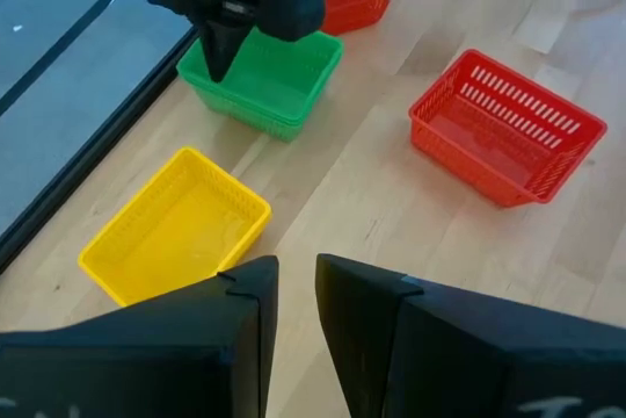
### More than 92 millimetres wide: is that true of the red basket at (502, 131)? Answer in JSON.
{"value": true}

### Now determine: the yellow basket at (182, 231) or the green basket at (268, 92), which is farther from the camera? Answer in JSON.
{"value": "green basket"}

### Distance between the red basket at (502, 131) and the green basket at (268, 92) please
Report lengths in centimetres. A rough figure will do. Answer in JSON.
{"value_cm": 28}

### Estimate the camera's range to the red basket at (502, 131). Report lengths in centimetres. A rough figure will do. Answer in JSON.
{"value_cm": 43}

